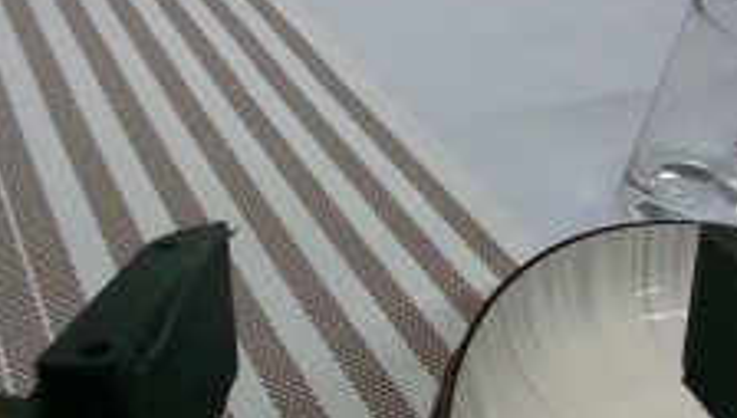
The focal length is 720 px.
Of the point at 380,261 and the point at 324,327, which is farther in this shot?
the point at 380,261

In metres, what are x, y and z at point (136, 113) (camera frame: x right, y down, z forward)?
(-0.091, -0.038, 0.287)

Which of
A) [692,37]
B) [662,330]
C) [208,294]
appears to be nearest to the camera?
[208,294]

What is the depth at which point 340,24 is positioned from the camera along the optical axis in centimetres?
37.8

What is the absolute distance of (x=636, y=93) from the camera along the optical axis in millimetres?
371

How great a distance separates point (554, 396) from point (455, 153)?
14.1cm

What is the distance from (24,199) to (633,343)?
0.199m

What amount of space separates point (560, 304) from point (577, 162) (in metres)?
0.134

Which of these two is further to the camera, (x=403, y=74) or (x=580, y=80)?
(x=580, y=80)

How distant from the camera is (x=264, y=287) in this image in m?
0.227

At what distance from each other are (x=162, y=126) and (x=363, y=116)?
84 mm

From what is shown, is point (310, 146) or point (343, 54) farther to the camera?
point (343, 54)

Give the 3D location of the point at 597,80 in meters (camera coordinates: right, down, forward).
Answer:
(0.123, -0.069, 0.377)

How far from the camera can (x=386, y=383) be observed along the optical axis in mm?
205

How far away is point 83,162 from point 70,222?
32 mm

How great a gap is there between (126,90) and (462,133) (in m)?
0.143

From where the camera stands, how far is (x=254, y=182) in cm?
26.6

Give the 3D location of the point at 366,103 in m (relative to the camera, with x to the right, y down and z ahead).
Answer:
(0.000, -0.047, 0.320)

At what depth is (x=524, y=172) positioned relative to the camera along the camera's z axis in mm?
299

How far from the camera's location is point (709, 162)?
0.818 feet

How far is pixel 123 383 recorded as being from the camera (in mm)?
65

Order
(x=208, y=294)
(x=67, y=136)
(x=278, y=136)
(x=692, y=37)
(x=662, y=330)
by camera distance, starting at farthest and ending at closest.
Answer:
(x=278, y=136)
(x=67, y=136)
(x=692, y=37)
(x=662, y=330)
(x=208, y=294)

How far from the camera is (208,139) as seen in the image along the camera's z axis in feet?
0.925
